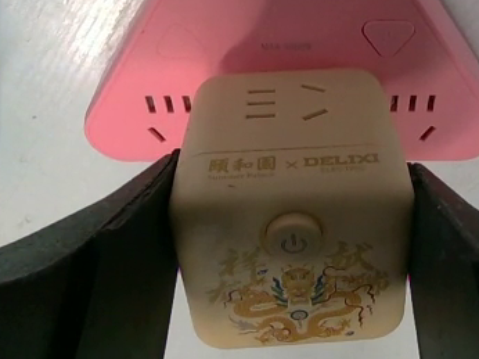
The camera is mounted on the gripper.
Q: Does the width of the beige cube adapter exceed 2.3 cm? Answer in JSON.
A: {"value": true}
